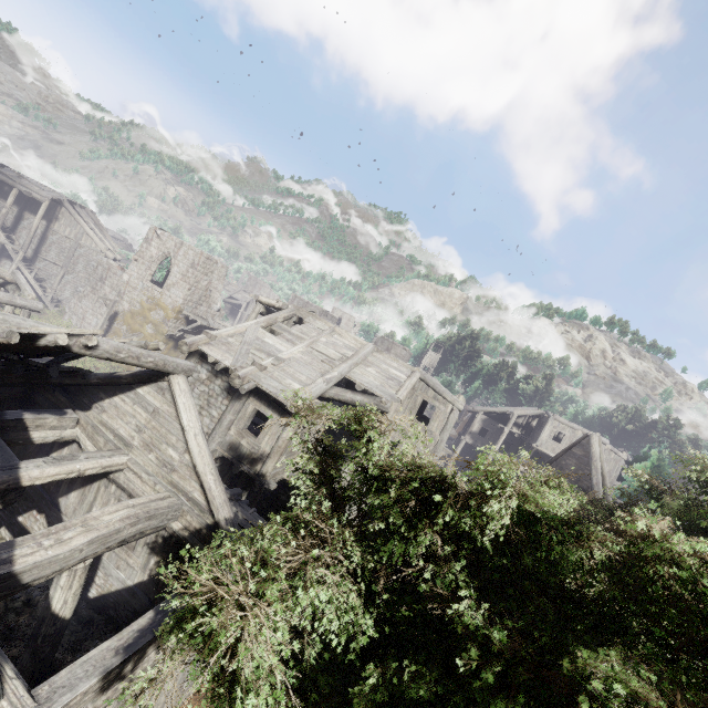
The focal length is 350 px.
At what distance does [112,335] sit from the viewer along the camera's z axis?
28.9 m

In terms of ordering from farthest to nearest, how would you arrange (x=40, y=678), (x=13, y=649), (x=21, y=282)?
1. (x=21, y=282)
2. (x=13, y=649)
3. (x=40, y=678)

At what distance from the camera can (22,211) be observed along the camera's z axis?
33500 millimetres

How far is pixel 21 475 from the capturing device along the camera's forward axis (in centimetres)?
721

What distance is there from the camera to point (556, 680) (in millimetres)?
3293

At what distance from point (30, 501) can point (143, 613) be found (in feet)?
17.2

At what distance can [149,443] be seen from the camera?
9430 millimetres

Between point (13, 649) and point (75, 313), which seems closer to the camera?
point (13, 649)

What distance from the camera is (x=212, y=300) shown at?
3369 centimetres

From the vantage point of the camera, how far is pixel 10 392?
10445 millimetres

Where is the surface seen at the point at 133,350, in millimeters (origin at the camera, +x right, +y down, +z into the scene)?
(-5119, -90, 8211)

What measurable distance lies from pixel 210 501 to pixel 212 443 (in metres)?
4.48

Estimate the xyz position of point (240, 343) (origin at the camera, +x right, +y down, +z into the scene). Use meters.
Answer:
(-4.37, -0.41, 13.65)

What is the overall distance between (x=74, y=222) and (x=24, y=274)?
6.72 metres

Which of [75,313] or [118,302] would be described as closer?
[118,302]

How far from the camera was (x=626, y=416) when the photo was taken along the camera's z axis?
72688 mm

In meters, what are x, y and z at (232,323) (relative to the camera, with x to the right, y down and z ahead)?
(-19.41, -4.87, 56.72)

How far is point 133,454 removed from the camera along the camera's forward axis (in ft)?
31.2

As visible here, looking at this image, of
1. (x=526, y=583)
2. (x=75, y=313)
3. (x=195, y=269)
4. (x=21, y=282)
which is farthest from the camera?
(x=75, y=313)

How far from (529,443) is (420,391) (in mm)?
21180

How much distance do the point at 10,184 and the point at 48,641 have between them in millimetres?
39949

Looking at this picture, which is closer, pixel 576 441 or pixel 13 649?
pixel 13 649

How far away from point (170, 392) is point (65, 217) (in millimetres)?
37193
